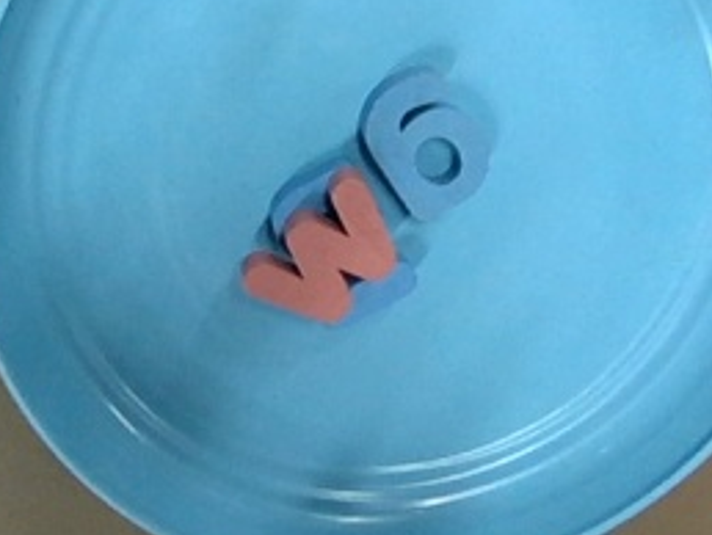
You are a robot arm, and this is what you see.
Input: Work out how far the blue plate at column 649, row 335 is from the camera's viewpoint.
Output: 27.3 centimeters
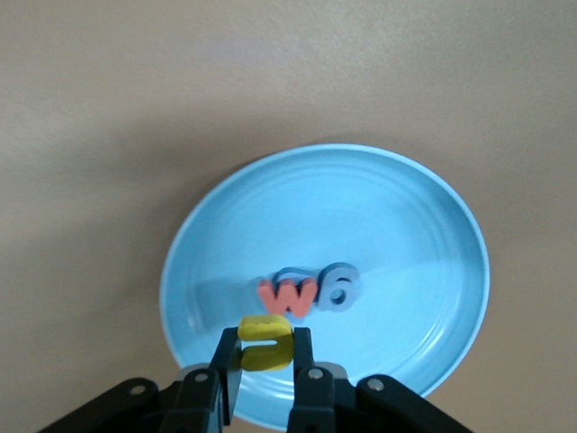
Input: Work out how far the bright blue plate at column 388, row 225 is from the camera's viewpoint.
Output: 21.7 centimeters
